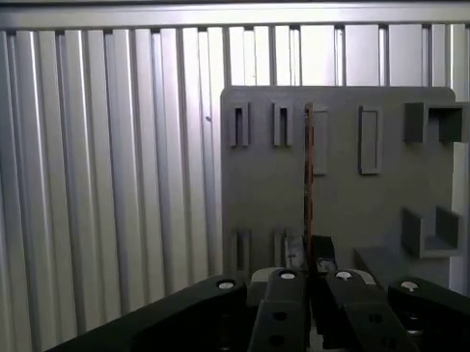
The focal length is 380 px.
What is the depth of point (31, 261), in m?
0.334
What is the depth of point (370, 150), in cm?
32.6
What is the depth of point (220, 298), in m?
0.101
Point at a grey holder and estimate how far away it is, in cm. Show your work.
Location: (442, 243)
Edge pixels: (401, 232), (459, 232)
Span in the image = 459 - 401 = 58 px
Actual span: about 4.6 cm
Depth = focal length * actual span / span in the image = 380 * 4.6 / 58 = 30.1 cm
